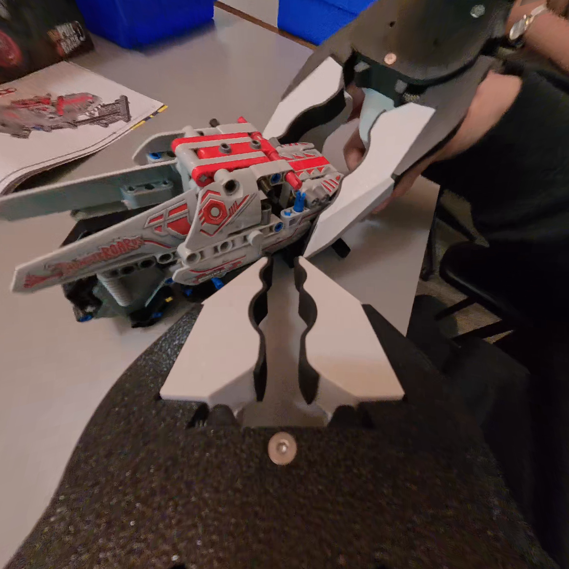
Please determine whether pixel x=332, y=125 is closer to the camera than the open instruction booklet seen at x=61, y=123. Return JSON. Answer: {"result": true}
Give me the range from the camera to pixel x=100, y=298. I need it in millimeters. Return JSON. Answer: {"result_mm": 121}
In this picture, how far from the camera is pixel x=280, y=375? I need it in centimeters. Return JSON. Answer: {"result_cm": 15.5}
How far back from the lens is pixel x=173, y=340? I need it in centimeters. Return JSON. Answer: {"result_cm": 8.0}
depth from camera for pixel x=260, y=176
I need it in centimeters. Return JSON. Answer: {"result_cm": 10.8}
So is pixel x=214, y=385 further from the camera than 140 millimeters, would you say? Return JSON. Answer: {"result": false}
